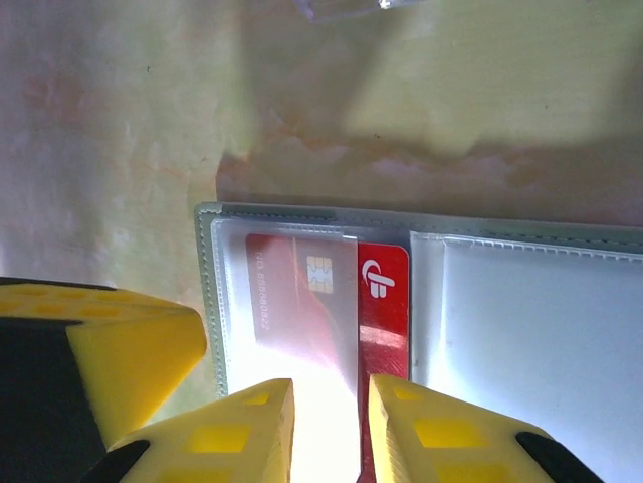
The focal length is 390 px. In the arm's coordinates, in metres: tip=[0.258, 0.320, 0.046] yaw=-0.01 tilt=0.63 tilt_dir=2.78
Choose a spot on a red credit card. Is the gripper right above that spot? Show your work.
Red credit card: at (383, 291)
Where the gripper would land: (377, 353)
Gap right in the image ~ 0.002 m
Gap up in the image ~ 0.019 m
Image right, in the arm's axes = (cos(yaw), sin(yaw)) = (cos(-0.01), sin(-0.01)) = (1.000, -0.010)
Image up, in the arm's axes = (-sin(yaw), cos(yaw)) = (0.010, 1.000)
Move = gap right * image right + gap up * image up = 0.002 * (1.000, -0.010) + 0.019 * (0.010, 1.000) = (0.002, 0.019) m
Target = tip + move = (0.258, 0.320) + (0.002, 0.019) = (0.260, 0.339) m
Distance to move = sqrt(0.002**2 + 0.019**2) = 0.019 m
Lined up (within 0.02 m)? 0.019 < 0.02, so yes
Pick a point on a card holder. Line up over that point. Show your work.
Card holder: at (527, 309)
Where the gripper would land: (377, 353)
Gap right in the image ~ 0.037 m
Gap up in the image ~ 0.020 m
Image right, in the arm's axes = (cos(yaw), sin(yaw)) = (cos(-0.01), sin(-0.01)) = (1.000, -0.010)
Image up, in the arm's axes = (-sin(yaw), cos(yaw)) = (0.010, 1.000)
Move = gap right * image right + gap up * image up = 0.037 * (1.000, -0.010) + 0.020 * (0.010, 1.000) = (0.037, 0.020) m
Target = tip + move = (0.258, 0.320) + (0.037, 0.020) = (0.295, 0.340) m
Distance to move = sqrt(0.037**2 + 0.020**2) = 0.042 m
Lined up already (within 0.02 m)? 0.042 >= 0.02, so no
